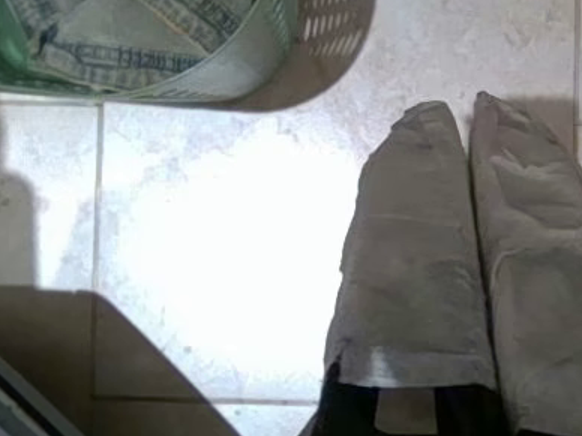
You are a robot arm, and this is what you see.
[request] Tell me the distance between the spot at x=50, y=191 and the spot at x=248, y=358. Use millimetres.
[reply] around 186 millimetres
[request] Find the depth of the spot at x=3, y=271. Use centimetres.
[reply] around 71.7 centimetres
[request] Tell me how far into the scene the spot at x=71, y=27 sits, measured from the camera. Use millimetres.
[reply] around 633 millimetres
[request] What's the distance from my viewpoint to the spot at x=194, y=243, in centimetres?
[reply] around 70.4 centimetres
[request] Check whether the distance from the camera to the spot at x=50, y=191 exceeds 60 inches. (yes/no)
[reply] no
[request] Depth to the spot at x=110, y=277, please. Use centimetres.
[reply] around 71.0 centimetres
